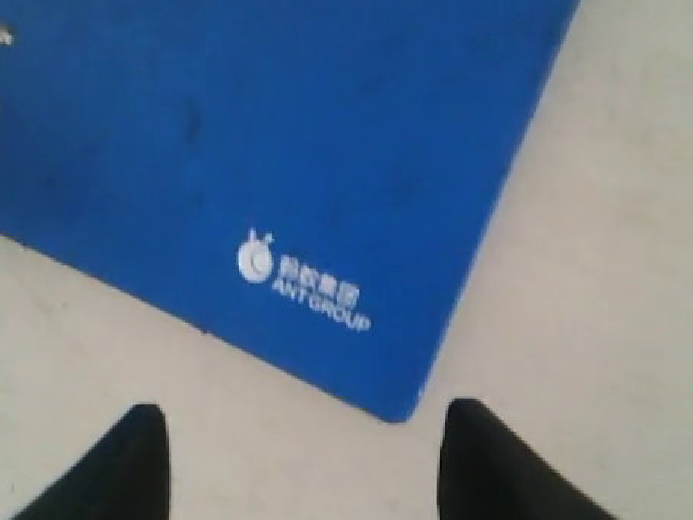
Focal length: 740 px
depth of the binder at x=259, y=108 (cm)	18
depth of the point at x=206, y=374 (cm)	21
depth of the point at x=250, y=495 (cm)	21
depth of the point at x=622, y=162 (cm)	17
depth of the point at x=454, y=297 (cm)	17
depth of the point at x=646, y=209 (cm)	17
